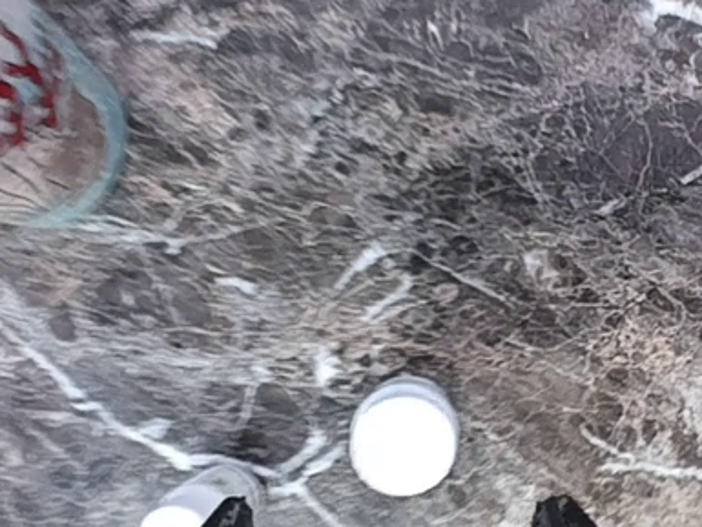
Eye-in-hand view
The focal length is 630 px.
Let me know the depth of the bottle cap at (407, 436). Maybe 6.8 in.
How far back from the lens is point (367, 239)? It's 9.3 in away.
Find the distance between point (509, 469) and the bottle cap at (407, 436). The distance is about 2.9 in.
What's the camera's distance to point (374, 99)? Roughly 9.5 in from the viewpoint.
I'd like the distance from the camera to point (538, 239). It's 9.1 in away.
Say the depth of point (509, 469). About 8.8 in.
how far away is point (374, 99) from point (41, 270) About 6.3 in.
What is the true 3D distance from point (367, 239) to point (423, 500)? 4.0 in or so.
